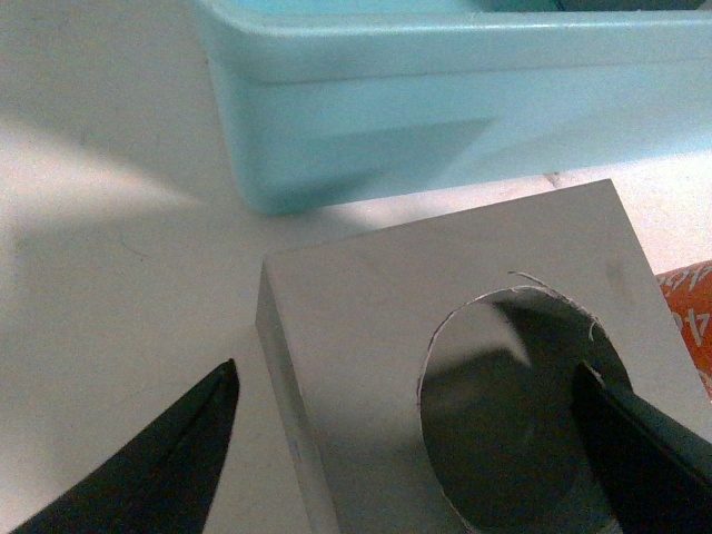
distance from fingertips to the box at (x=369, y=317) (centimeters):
2.3
